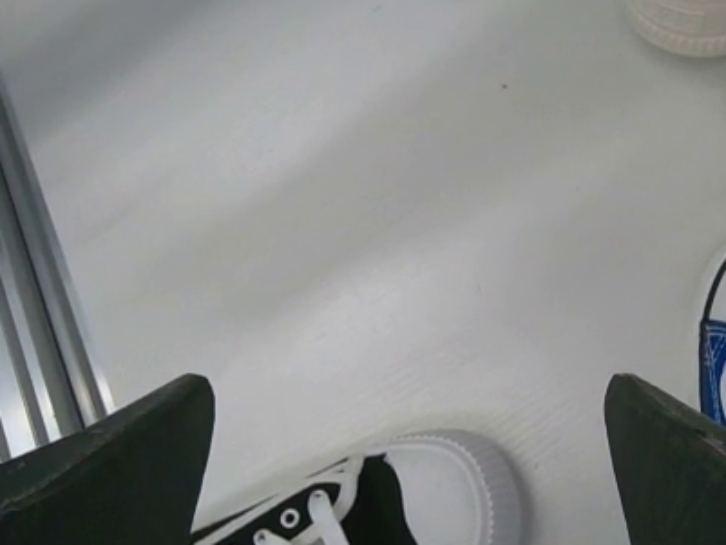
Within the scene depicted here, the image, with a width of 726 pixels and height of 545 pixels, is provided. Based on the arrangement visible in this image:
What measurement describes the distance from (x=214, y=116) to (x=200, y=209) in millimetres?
68

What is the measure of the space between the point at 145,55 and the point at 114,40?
3.5 cm

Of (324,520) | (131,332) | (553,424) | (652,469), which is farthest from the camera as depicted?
(131,332)

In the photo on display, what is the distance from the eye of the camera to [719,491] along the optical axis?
90 millimetres

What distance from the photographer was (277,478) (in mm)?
407

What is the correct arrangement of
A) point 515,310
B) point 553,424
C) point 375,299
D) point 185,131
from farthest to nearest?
point 185,131, point 375,299, point 515,310, point 553,424

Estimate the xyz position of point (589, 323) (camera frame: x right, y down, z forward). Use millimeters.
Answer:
(121, 27, 369)

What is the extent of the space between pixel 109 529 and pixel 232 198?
1.269 ft

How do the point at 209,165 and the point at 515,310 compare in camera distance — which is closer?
the point at 515,310

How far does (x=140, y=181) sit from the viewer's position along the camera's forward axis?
50.8 cm

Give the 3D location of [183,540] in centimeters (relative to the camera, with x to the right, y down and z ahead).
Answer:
(-3.3, 5.0, 13.3)

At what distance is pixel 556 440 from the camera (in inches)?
14.07

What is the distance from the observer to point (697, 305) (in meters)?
0.351

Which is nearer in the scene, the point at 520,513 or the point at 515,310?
the point at 520,513

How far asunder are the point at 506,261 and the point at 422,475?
130 millimetres

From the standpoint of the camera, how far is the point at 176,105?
0.517 m

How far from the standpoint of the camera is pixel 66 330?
0.495 meters

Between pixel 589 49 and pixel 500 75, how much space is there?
54 mm

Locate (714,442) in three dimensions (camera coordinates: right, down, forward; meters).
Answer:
(0.052, 0.025, 0.101)

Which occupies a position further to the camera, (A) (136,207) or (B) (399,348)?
(A) (136,207)

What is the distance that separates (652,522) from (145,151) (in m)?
0.464

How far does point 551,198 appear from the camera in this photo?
1.302 feet

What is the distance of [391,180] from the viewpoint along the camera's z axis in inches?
17.20
